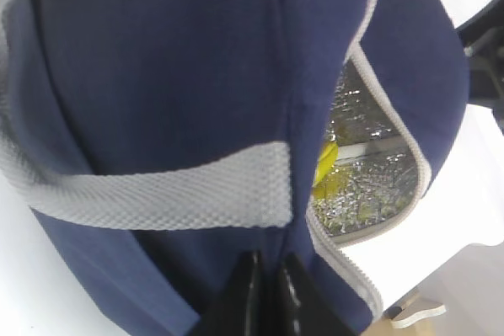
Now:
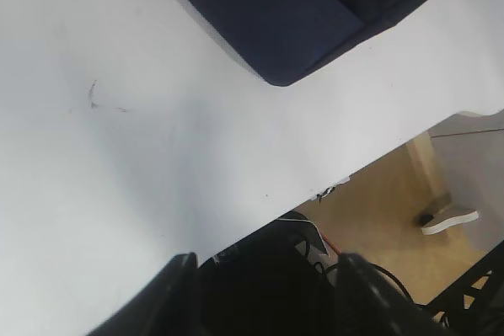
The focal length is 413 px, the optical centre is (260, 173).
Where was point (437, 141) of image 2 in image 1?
hidden
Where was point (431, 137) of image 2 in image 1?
hidden
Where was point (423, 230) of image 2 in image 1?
[393, 323]
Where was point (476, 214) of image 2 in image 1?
[443, 308]
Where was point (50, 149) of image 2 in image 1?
[70, 306]
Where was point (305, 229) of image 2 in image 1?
hidden
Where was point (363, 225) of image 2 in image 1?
hidden
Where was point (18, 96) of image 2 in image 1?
[42, 244]
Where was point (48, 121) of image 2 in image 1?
[72, 272]
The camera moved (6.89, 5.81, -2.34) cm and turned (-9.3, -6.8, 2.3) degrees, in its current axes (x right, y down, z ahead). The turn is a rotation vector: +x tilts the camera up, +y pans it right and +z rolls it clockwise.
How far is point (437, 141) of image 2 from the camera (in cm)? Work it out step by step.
Same point in image 1: hidden, so can't triangulate
Depth ≈ 129.2 cm
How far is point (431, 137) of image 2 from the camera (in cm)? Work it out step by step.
Same point in image 1: hidden, so can't triangulate
Depth ≈ 131.1 cm
